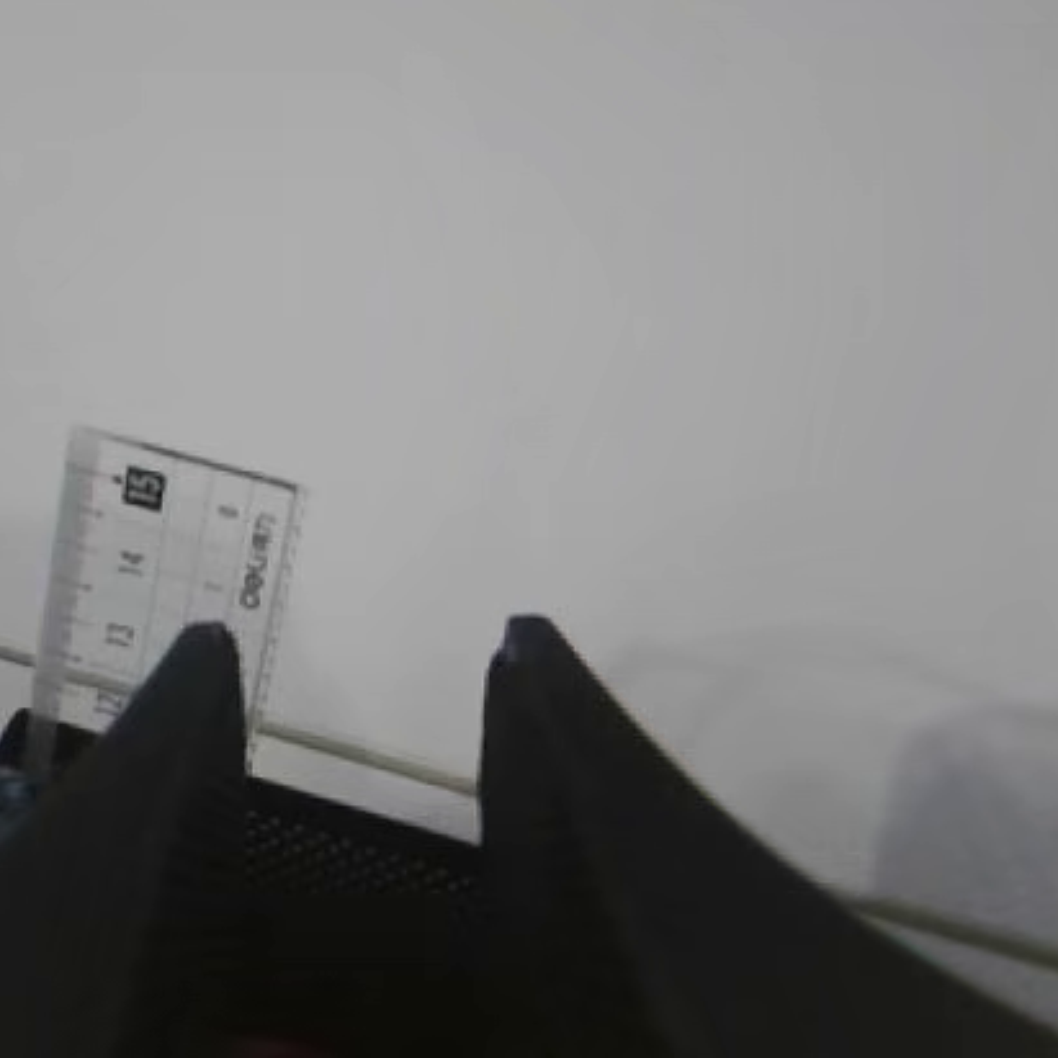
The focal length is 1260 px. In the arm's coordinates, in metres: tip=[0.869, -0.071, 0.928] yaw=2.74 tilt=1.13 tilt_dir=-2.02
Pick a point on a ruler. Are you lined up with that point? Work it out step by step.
Ruler: pixel (173, 541)
Where the gripper would land, going straight down: (313, 879)
Offset right in the picture ~ -0.020 m
Offset up in the picture ~ 0.026 m
Picture right, in the arm's axes = (cos(yaw), sin(yaw)) = (cos(2.74), sin(2.74)) = (-0.920, 0.391)
Picture up, in the arm's axes = (-sin(yaw), cos(yaw)) = (-0.391, -0.920)
Move = offset right * picture right + offset up * picture up = -0.020 * (-0.920, 0.391) + 0.026 * (-0.391, -0.920) = (0.008, -0.032) m
Target = tip + move = (0.869, -0.071) + (0.008, -0.032) = (0.877, -0.103) m
Distance to move = sqrt(0.008**2 + (-0.032)**2) = 0.033 m
Lined up (within 0.02 m)? 0.033 >= 0.02, so no
